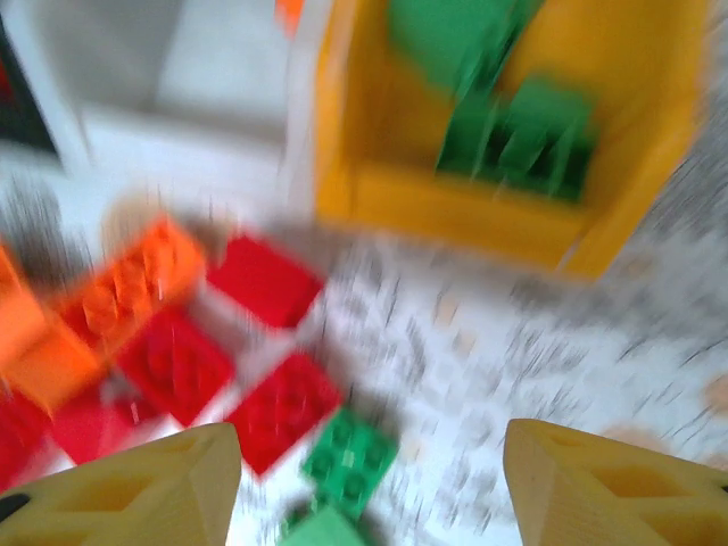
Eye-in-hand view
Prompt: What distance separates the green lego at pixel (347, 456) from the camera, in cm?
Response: Its depth is about 18.6 centimetres.

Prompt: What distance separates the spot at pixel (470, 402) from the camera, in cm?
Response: Its depth is about 20.5 centimetres.

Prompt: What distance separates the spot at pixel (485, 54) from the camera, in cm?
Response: Its depth is about 16.9 centimetres.

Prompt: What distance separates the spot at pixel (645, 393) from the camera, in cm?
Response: Its depth is about 19.9 centimetres.

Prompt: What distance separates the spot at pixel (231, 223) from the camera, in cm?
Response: Its depth is about 22.6 centimetres.

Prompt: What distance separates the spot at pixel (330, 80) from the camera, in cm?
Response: Its depth is about 14.7 centimetres.

